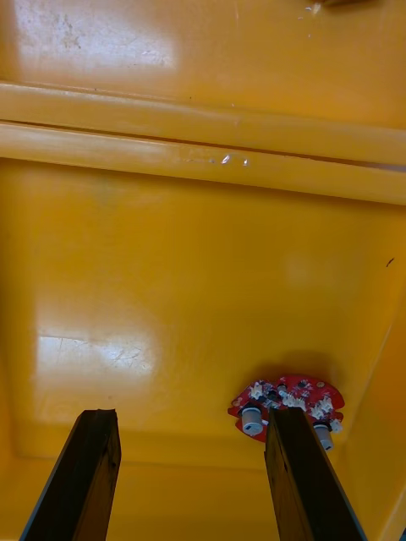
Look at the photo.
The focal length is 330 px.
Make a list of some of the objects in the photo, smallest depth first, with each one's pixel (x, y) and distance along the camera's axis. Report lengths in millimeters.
1. yellow plastic bin: [200, 200]; 219 mm
2. red circuit board: [263, 395]; 263 mm

